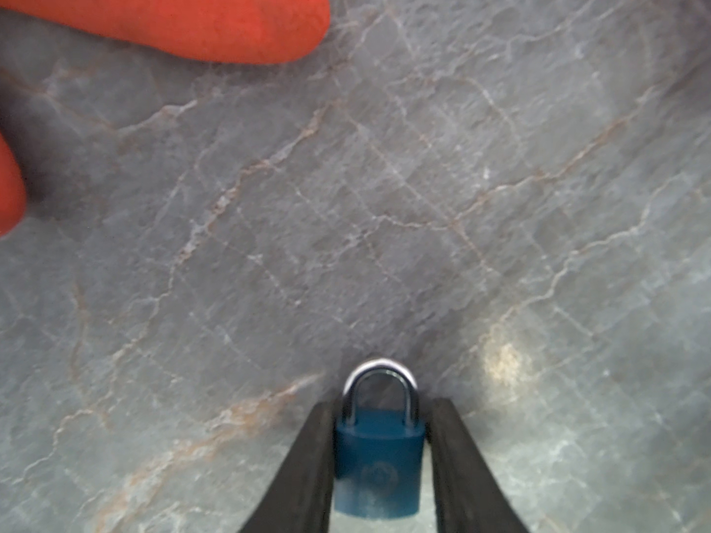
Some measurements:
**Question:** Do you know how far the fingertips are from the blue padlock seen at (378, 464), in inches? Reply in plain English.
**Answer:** From the end effector fingertips to the blue padlock seen at (378, 464) it is 0.4in.

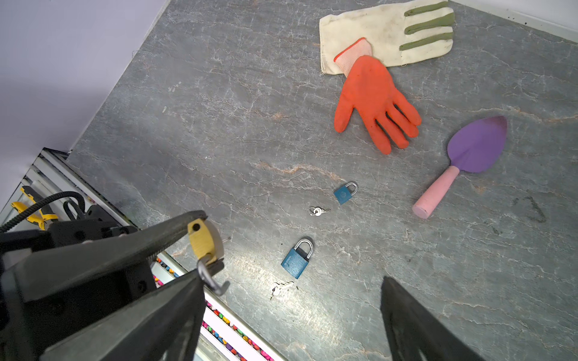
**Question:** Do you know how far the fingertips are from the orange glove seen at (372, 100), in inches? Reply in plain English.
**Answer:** From the end effector fingertips to the orange glove seen at (372, 100) it is 14.3in.

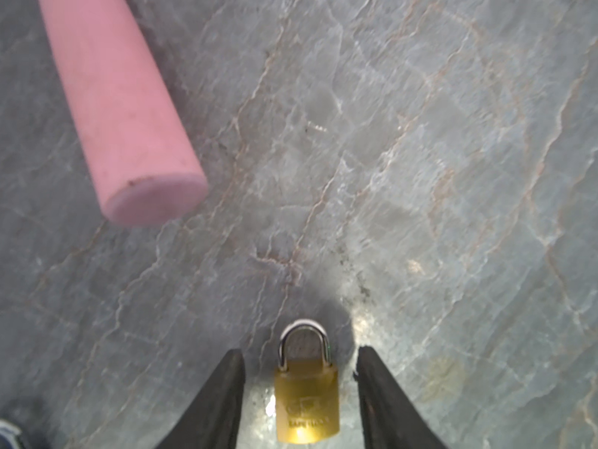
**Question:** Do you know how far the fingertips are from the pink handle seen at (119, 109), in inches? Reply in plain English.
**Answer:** From the end effector fingertips to the pink handle seen at (119, 109) it is 3.7in.

